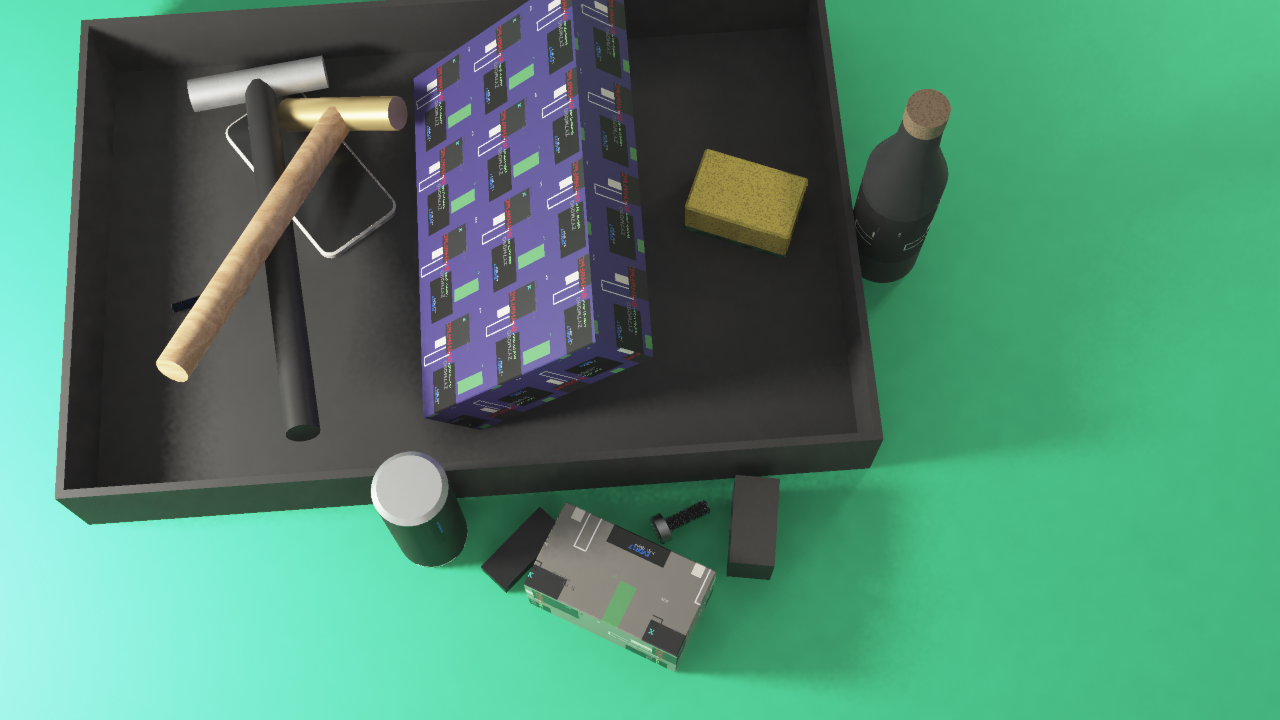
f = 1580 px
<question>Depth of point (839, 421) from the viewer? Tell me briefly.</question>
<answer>Point (839, 421) is at a depth of 1.232 m.</answer>
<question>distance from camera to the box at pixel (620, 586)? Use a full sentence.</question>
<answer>The photo places the box at pixel (620, 586) at a depth of 1.122 m.</answer>
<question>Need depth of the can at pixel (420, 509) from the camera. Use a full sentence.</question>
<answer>The camera is separated from the can at pixel (420, 509) by 1.074 m.</answer>
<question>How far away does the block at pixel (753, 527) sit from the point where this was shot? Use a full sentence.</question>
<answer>Looking through the camera, the block at pixel (753, 527) is about 1.158 m away.</answer>
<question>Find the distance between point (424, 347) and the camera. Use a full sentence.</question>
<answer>Seen from the camera, point (424, 347) lies at a depth of 1.210 m.</answer>
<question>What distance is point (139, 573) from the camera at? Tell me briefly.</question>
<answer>The distance from the camera to point (139, 573) is 1.195 m.</answer>
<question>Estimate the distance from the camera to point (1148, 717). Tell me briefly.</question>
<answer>Point (1148, 717) appears at a camera distance of 1.156 m.</answer>
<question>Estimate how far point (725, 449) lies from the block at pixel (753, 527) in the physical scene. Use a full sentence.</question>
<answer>From the block at pixel (753, 527) to point (725, 449) it is 0.062 m.</answer>
